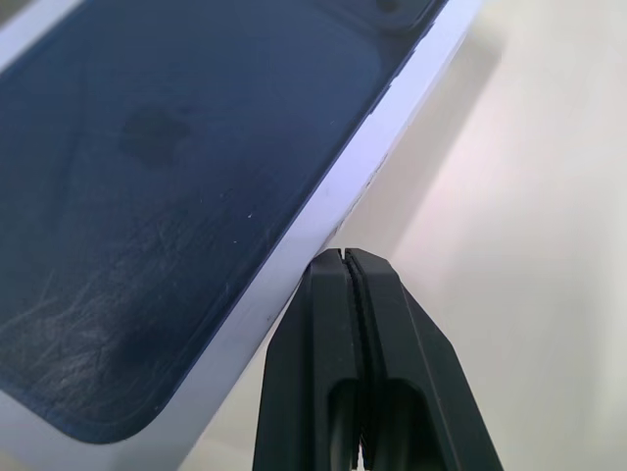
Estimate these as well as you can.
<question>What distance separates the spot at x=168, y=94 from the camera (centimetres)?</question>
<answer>10</answer>
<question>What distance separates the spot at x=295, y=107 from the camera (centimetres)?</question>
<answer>11</answer>
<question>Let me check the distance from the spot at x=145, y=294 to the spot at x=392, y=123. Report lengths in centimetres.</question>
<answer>8</answer>
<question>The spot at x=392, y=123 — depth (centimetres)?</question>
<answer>11</answer>
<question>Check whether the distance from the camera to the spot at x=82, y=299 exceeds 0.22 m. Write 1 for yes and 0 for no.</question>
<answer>0</answer>
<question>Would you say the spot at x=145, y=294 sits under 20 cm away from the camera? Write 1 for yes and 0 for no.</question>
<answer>1</answer>
